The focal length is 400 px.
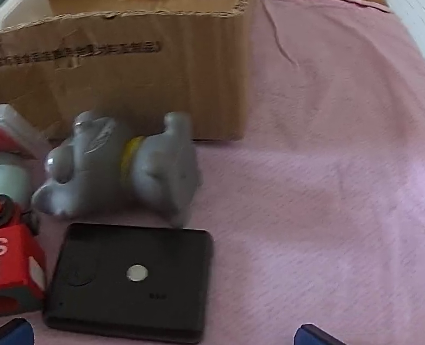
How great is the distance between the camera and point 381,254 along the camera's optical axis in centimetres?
17.5

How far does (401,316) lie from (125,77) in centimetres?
16.5

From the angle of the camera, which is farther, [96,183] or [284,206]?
[284,206]

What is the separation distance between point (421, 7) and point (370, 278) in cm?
77.1

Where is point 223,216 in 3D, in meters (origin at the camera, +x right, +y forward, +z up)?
(0.005, 0.191, -0.021)

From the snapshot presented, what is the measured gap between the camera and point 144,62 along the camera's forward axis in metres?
0.180

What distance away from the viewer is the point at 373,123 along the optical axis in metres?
0.236

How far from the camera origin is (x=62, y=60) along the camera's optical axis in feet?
0.596

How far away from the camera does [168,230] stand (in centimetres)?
17.8

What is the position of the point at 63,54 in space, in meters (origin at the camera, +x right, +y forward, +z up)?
(-0.069, 0.179, 0.058)

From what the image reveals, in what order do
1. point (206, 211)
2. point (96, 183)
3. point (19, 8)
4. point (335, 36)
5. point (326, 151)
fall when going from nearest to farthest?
1. point (96, 183)
2. point (206, 211)
3. point (326, 151)
4. point (19, 8)
5. point (335, 36)

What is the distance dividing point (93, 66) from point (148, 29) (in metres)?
0.035

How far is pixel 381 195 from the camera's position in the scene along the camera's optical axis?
19.8cm

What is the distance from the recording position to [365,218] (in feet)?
0.620

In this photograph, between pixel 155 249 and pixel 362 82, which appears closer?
pixel 155 249

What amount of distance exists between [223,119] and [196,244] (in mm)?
66

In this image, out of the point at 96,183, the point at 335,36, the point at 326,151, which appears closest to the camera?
the point at 96,183

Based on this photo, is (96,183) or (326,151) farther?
(326,151)

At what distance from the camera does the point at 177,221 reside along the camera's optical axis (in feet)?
0.597

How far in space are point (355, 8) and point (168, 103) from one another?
0.822 ft

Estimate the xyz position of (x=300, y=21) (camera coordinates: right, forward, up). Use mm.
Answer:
(77, 326, 130)

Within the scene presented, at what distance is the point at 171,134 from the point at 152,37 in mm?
44

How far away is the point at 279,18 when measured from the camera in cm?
32.9
